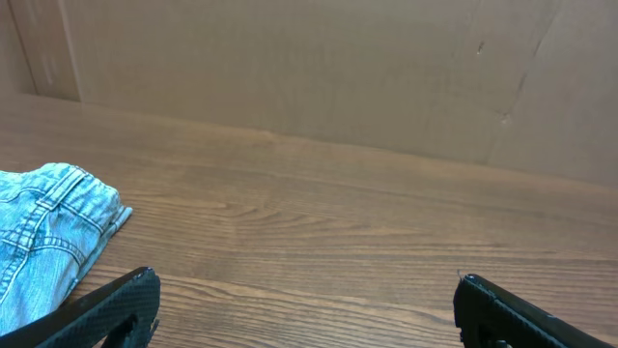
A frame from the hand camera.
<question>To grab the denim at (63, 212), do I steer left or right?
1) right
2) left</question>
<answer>2</answer>
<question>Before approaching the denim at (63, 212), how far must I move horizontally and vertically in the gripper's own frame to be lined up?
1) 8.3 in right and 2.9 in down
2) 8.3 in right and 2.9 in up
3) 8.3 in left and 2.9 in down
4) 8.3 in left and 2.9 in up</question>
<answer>3</answer>
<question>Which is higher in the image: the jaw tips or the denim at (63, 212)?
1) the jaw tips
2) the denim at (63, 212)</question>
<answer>2</answer>
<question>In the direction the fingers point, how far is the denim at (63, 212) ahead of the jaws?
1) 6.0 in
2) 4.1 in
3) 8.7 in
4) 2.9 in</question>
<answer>1</answer>
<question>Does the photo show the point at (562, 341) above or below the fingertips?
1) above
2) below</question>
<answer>2</answer>
